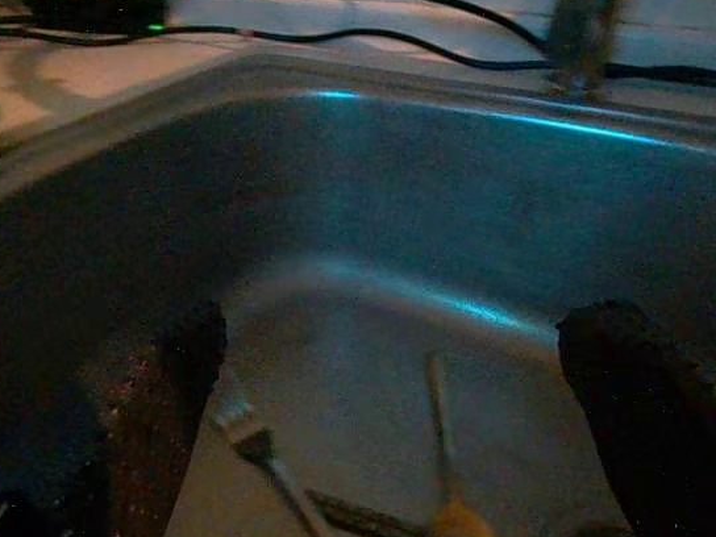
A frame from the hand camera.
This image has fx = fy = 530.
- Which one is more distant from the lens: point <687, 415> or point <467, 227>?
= point <467, 227>
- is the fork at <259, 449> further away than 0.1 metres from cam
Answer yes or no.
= Yes
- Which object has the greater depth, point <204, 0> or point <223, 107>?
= point <204, 0>
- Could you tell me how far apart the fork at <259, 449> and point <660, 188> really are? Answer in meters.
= 0.305
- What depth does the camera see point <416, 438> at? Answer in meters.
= 0.358
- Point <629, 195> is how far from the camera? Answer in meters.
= 0.333
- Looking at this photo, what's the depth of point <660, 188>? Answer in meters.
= 0.322
